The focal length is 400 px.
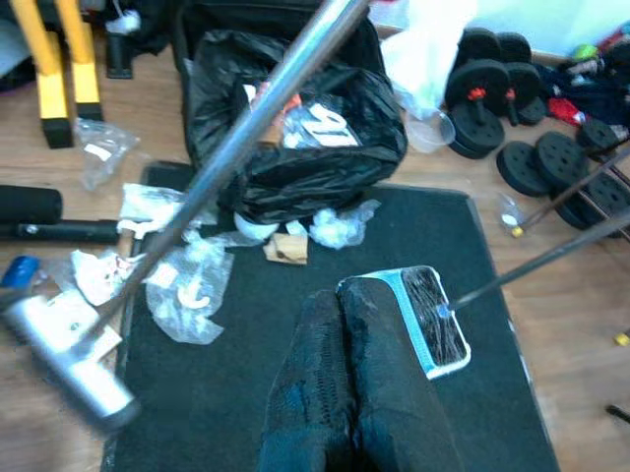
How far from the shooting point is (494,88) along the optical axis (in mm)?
1225

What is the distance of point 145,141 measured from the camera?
0.895 metres

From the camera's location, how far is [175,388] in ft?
2.282

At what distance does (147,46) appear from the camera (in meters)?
0.992

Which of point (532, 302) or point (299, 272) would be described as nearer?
point (299, 272)

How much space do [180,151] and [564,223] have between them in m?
1.146

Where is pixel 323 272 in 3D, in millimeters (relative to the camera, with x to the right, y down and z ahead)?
(1, 83, 892)

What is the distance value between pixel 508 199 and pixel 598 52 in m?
0.760

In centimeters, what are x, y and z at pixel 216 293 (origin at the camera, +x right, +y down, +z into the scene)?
(-21.1, 11.3, 78.0)

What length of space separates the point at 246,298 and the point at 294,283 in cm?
11.0

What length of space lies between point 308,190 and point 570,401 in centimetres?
81.7

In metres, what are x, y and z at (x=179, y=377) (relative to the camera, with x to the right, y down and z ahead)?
(-0.257, 0.253, 0.706)

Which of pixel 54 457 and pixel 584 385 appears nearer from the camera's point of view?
pixel 54 457

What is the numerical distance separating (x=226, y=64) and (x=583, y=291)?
3.706 ft

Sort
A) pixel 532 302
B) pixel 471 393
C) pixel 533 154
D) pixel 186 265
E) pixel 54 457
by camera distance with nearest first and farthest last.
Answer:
pixel 54 457
pixel 186 265
pixel 471 393
pixel 532 302
pixel 533 154

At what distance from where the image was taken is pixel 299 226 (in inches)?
35.71

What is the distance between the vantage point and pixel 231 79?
843 millimetres

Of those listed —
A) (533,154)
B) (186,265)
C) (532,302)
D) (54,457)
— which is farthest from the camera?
(533,154)

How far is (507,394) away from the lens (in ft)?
3.020

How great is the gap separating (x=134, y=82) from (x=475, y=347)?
3.438 feet

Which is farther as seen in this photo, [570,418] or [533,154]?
[533,154]

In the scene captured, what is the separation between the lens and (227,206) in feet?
2.754

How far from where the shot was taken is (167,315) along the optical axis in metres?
0.732
